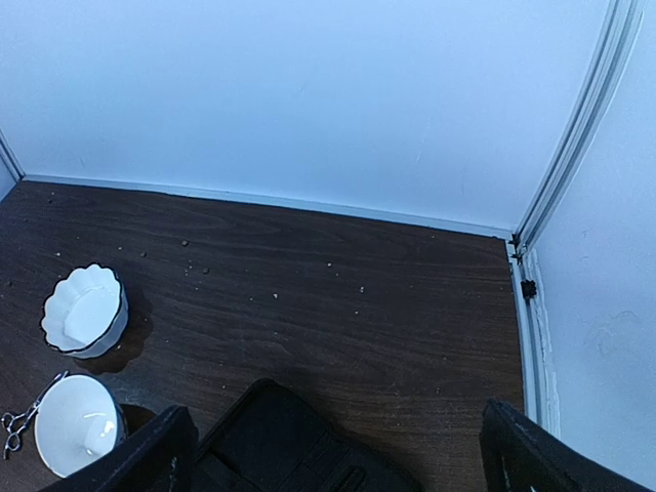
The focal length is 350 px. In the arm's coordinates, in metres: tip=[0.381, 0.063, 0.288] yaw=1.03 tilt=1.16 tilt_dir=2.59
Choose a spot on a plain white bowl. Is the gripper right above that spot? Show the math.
Plain white bowl: at (78, 425)
Spot straight below the gripper: (333, 482)
Offset right in the picture ≈ -0.295 m
Offset up in the picture ≈ 0.020 m
Picture right, in the arm's axes = (cos(yaw), sin(yaw)) = (cos(1.03), sin(1.03)) = (0.515, 0.857)
Picture up, in the arm's axes = (-sin(yaw), cos(yaw)) = (-0.857, 0.515)
Move = offset right × picture right + offset up × picture up = -0.295 × (0.515, 0.857) + 0.020 × (-0.857, 0.515) = (-0.169, -0.243) m
New position = tip + move = (0.381, 0.063) + (-0.169, -0.243) = (0.212, -0.180) m
Length of the move = √((-0.169)² + (-0.243)²) = 0.296 m
Lined up (within 0.02 m)? 0.296 ≥ 0.02, so no
